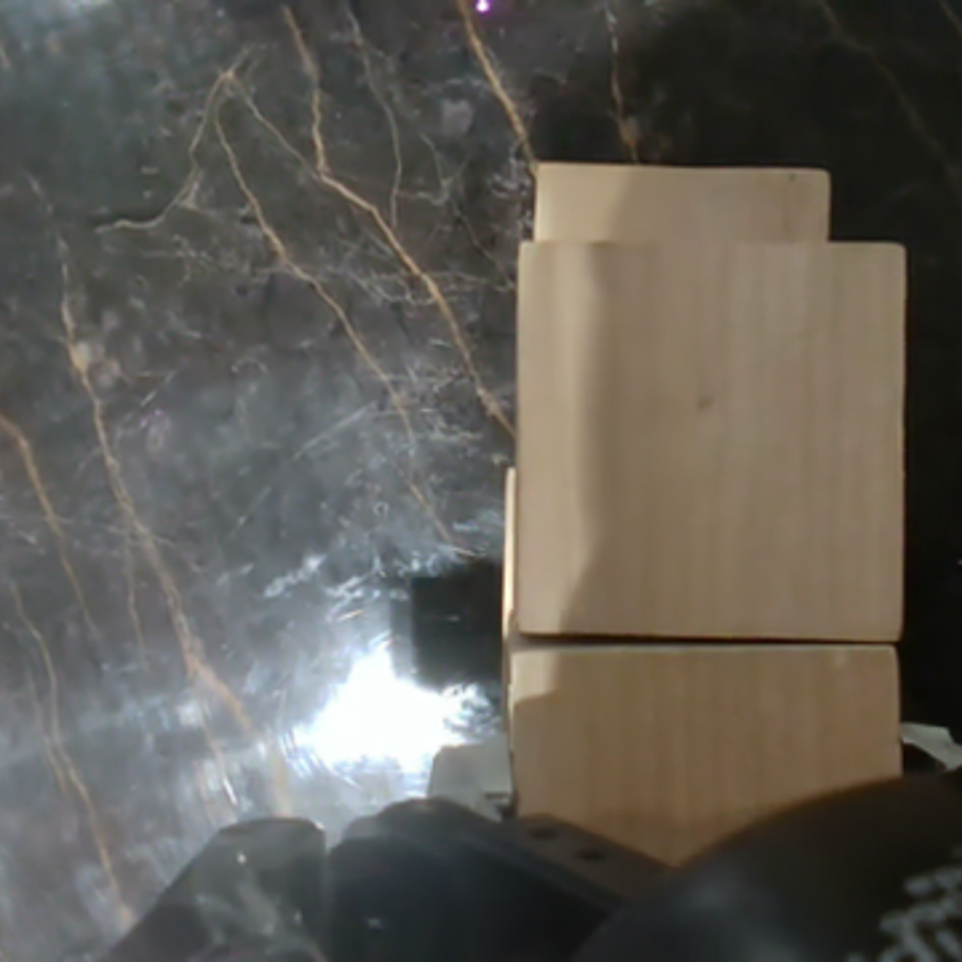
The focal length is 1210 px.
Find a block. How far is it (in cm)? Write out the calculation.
Pixel: (712, 356)
Endpoints: (707, 636), (712, 246)
Size in the image = √((712 − 707)² + (636 − 246)²) = 390 px
Real size ≈ 5.9 cm
Depth = focal length × real size ÷ size in the image = 1210 × 5.9 ÷ 390 = 18.3 cm
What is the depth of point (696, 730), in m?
0.186
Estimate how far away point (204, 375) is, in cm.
30.1
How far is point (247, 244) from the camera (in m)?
0.302
